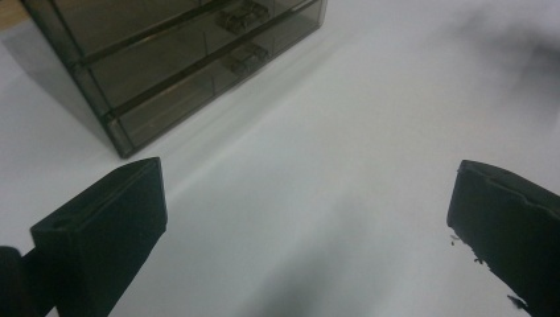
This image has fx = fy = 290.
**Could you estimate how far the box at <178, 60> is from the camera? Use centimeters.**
17.9 cm

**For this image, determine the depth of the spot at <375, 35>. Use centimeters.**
30.5 cm

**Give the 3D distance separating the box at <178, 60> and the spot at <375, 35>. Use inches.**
8.7 in

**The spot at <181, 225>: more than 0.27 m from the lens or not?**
no

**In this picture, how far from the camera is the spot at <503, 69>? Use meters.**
0.288 m

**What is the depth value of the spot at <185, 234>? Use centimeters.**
16.3 cm

